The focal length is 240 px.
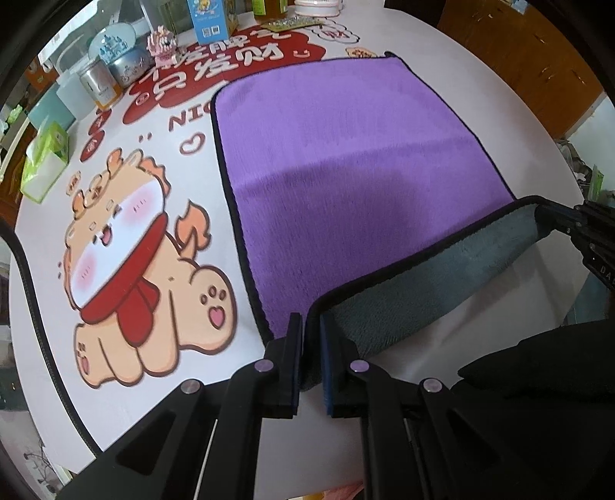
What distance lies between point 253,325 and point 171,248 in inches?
3.72

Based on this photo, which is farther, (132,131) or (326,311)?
(132,131)

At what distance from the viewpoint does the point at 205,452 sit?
2.00 inches

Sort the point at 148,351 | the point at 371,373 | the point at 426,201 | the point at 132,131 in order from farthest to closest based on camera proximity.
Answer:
the point at 132,131, the point at 426,201, the point at 148,351, the point at 371,373

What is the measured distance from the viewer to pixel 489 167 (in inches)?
7.76

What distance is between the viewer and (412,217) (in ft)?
0.581

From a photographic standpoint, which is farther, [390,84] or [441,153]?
[390,84]

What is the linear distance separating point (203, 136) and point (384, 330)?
0.241 meters

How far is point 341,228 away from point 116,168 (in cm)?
26.9

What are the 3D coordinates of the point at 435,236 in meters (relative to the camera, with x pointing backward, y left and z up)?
(-0.173, -0.107, 0.020)

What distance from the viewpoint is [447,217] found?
0.178 metres

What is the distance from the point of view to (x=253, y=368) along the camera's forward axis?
0.249 feet

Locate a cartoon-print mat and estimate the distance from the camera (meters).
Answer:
[127,246], 0.175 meters

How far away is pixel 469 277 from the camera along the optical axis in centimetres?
14.7

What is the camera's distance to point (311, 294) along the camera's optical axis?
0.161 meters

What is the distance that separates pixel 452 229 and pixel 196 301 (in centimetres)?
21.7

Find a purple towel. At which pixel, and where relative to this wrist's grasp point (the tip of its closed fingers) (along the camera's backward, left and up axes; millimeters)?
(346,153), offset (-61, -36, 129)

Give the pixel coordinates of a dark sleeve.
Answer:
(538,365)

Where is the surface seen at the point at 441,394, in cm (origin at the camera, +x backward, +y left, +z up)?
(-5.8, -4.4, -4.3)

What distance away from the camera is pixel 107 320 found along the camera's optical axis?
157mm
